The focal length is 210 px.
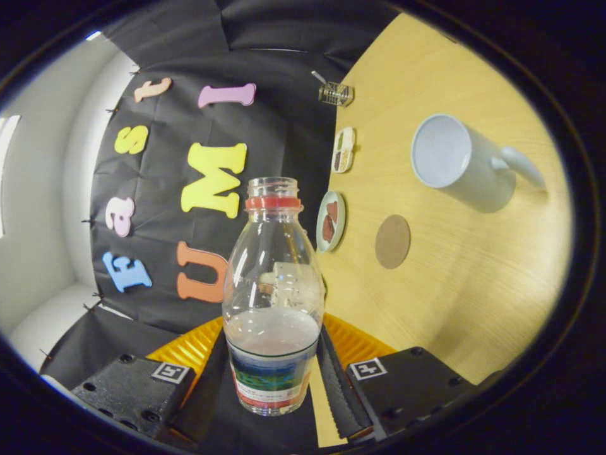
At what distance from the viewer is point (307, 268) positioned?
105 mm

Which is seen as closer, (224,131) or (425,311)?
(425,311)

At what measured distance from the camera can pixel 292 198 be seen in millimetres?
108

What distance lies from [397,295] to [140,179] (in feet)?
3.83

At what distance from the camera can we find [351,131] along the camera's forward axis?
549mm

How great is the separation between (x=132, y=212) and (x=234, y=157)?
2.108 ft

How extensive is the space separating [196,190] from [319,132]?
60.8cm

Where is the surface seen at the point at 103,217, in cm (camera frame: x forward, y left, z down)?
(80.3, 116.7, -8.7)

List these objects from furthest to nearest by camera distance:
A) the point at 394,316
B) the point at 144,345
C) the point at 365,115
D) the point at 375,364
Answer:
the point at 144,345 > the point at 365,115 > the point at 394,316 > the point at 375,364

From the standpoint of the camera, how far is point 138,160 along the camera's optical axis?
0.77m

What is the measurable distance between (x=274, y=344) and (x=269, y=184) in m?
0.09

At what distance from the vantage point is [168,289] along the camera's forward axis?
86.9 centimetres

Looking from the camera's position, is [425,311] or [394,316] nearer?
[425,311]

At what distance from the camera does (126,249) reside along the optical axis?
0.84 meters

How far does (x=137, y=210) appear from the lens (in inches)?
32.01

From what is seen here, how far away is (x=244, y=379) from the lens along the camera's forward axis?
3.60 inches

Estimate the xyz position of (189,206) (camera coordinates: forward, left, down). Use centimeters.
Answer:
(82.3, 50.4, -11.5)

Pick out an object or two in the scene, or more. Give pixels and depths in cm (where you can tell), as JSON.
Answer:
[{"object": "coaster", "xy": [392, 241], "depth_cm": 33.8}, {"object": "table", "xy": [465, 297]}, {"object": "bottle", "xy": [273, 297], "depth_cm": 9.4}, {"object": "cup", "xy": [456, 161]}]
